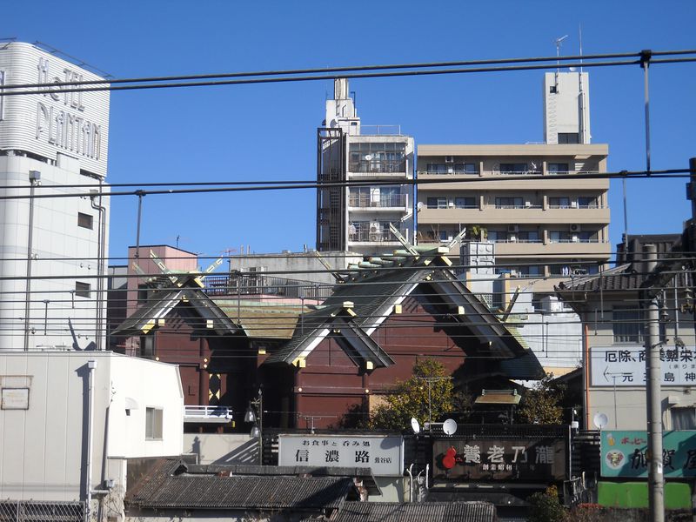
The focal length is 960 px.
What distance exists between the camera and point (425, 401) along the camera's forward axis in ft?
117

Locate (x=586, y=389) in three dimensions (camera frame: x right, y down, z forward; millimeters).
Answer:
(8415, 4522, 33688)

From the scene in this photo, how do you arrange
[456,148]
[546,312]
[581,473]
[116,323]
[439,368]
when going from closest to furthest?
[546,312], [581,473], [439,368], [116,323], [456,148]

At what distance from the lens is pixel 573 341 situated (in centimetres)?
5034

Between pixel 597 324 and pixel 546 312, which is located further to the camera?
pixel 597 324

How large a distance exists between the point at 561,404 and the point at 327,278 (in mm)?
25998

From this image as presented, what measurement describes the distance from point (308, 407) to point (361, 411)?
2.10 m

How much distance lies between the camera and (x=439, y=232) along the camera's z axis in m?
66.7

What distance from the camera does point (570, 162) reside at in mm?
66625

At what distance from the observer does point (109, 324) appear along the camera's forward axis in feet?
159

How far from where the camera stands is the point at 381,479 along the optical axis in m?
32.1

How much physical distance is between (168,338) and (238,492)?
16.1 meters

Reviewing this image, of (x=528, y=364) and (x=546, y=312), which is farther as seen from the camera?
(x=528, y=364)

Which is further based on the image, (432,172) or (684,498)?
(432,172)

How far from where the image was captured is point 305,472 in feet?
93.9

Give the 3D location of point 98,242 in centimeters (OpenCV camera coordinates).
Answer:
(-1352, -101, 5184)

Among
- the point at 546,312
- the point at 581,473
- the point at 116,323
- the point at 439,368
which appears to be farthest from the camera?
the point at 116,323

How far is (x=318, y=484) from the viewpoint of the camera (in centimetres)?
2544

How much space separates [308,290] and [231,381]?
1645 cm

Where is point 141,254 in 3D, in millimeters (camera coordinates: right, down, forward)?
(-12184, -385, 56375)

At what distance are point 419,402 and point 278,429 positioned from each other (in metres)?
5.30

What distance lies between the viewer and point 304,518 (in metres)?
24.3

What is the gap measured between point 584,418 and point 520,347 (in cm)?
531
